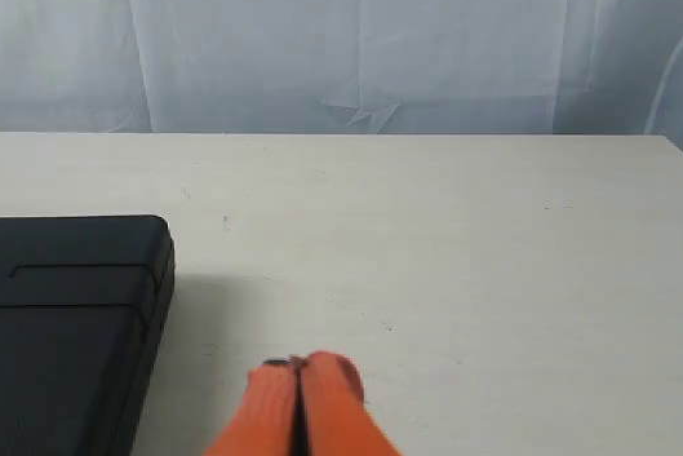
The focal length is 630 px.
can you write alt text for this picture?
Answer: a robot gripper reaches over a pale tabletop with a dark case at one side.
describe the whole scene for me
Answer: a gripper points out over a light, mostly bare table with a few small marks on it. a black case-like object sits at the left edge, partly out of view. behind the table hangs a wrinkled grey-blue sheet.
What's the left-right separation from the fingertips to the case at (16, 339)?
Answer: left: 0.141 m
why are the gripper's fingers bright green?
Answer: they're orange, not green
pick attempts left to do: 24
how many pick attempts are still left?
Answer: there are 24 pick attempts left.
